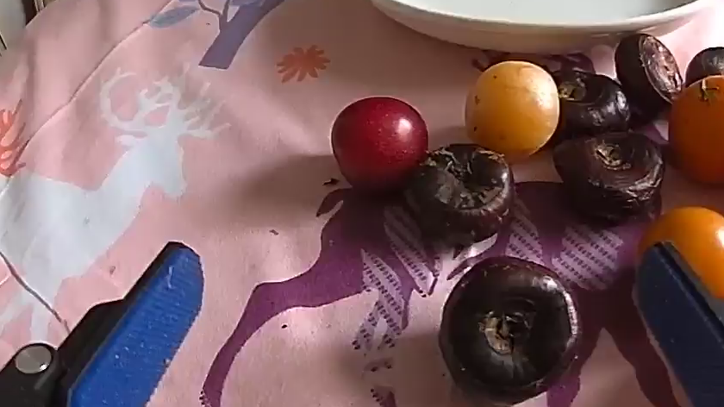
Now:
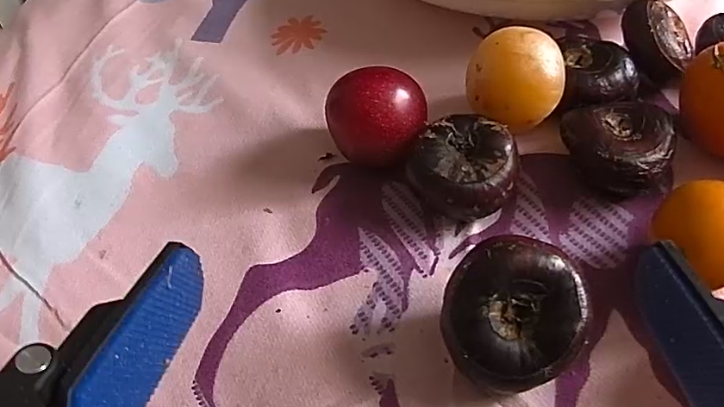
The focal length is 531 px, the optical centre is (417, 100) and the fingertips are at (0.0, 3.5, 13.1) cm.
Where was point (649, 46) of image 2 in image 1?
[640, 79]
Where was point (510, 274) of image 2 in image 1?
[504, 293]
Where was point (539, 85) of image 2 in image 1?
[535, 117]
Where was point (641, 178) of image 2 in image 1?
[630, 205]
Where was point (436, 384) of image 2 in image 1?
[434, 396]
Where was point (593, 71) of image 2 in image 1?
[586, 103]
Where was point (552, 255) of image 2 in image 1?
[545, 276]
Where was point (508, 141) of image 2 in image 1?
[505, 170]
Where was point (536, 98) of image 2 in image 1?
[531, 129]
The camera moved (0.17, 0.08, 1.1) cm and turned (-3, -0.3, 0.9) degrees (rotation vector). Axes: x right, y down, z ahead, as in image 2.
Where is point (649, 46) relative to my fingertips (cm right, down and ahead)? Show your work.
In image 1: (640, 79)
Lens distortion: too large to triangulate
Depth: about 21.1 cm
Right of the camera: about 9.9 cm
Down from the camera: about -2.3 cm
From the fingertips = (right, down, depth) - fingertips = (9.9, -2.3, 21.1) - (0.0, 3.5, 13.1) = (9.9, -5.8, 8.0) cm
Is that point where the fingertips would close? no
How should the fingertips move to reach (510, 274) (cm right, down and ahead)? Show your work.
In image 1: (504, 293)
Lens distortion: too large to triangulate
Depth: about 13.3 cm
Right of the camera: about 2.4 cm
Down from the camera: about 4.6 cm
From the fingertips = (right, down, depth) - fingertips = (2.4, 4.6, 13.3) - (0.0, 3.5, 13.1) = (2.4, 1.1, 0.2) cm
Is that point where the fingertips would close? maybe
